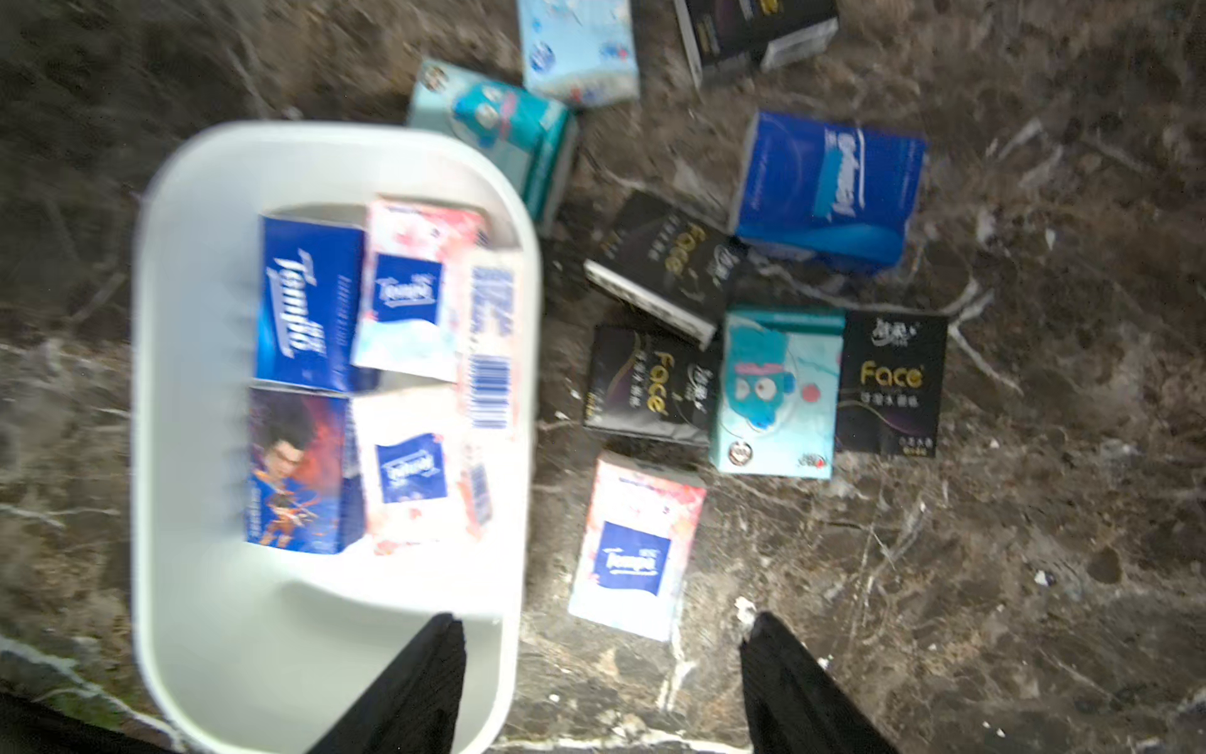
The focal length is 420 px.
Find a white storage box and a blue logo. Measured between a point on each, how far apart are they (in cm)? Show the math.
White storage box: pixel (195, 327), depth ≈ 18.7 cm
Blue logo: pixel (635, 548), depth ≈ 20.1 cm
Difference in the image plane ≈ 21.8 cm
Depth difference = 20.1 − 18.7 = 1.4 cm
Total distance = √(difference in the image plane² + depth difference²) = √(21.8² + 1.4²) = 21.8 cm
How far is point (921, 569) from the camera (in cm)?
22.0
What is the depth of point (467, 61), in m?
0.225
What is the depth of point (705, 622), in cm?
22.9
